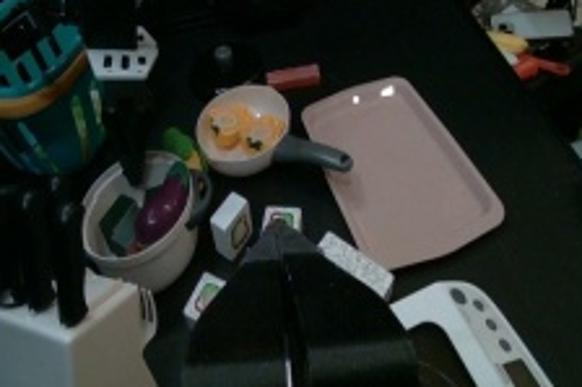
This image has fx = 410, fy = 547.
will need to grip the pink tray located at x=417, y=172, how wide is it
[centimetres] 13.7 cm
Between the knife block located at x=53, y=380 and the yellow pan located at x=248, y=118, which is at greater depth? the yellow pan
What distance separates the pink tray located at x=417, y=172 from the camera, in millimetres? 424 mm
